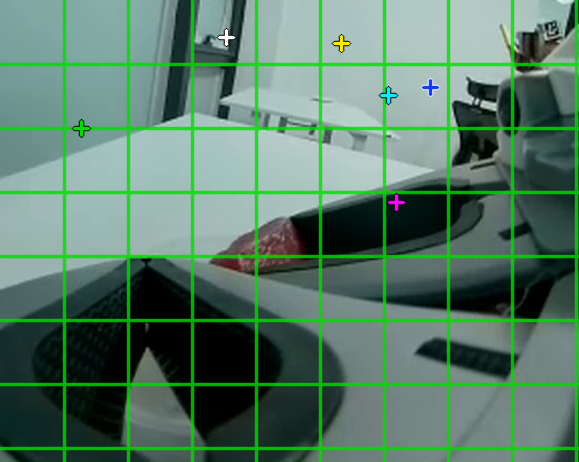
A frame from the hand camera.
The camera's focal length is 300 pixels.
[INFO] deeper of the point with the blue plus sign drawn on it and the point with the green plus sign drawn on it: the point with the blue plus sign drawn on it
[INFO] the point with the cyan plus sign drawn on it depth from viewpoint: 291 cm
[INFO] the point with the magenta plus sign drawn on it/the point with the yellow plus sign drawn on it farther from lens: the point with the yellow plus sign drawn on it
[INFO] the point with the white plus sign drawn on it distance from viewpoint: 173 cm
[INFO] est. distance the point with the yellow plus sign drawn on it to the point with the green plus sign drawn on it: 271 cm
